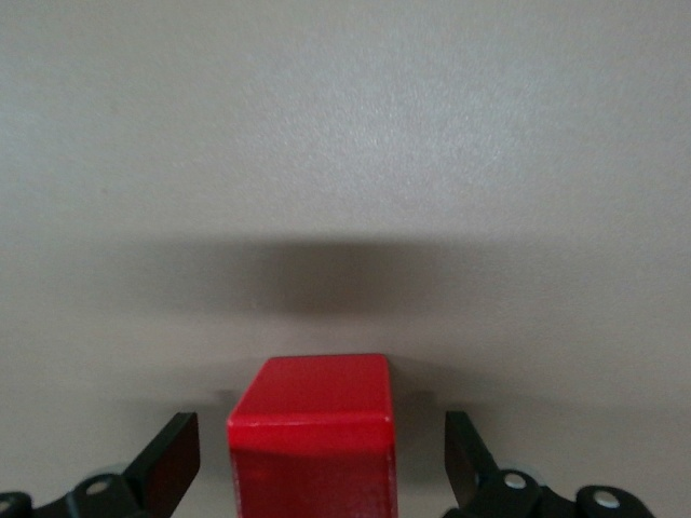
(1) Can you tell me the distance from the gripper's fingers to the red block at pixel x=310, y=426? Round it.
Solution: 2 in
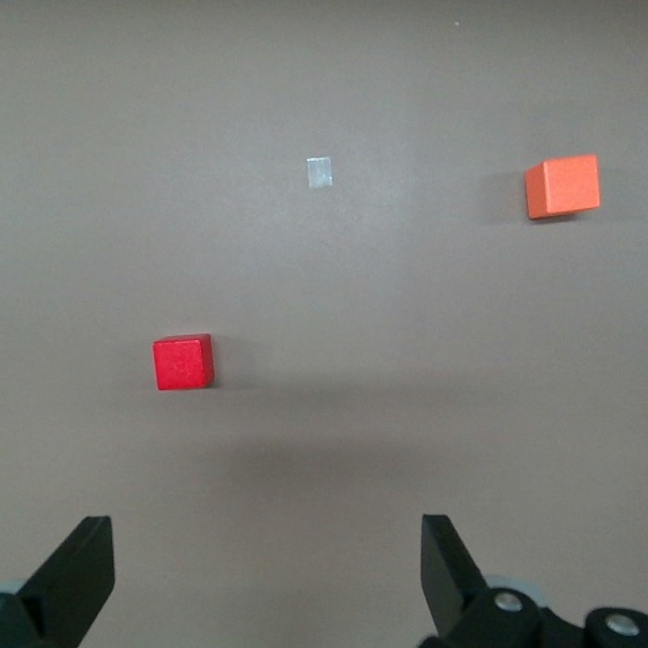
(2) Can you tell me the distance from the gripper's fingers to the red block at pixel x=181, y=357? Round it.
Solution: 15 in
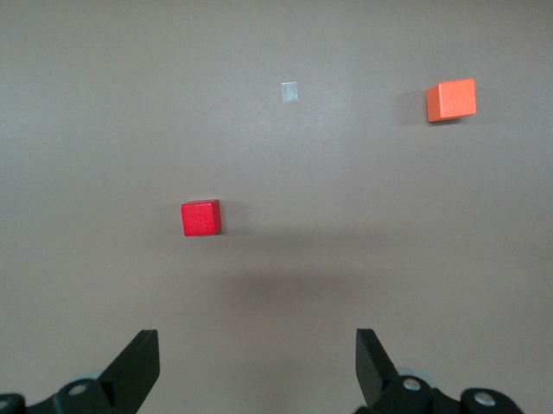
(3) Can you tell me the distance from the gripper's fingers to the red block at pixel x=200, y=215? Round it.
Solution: 14 in
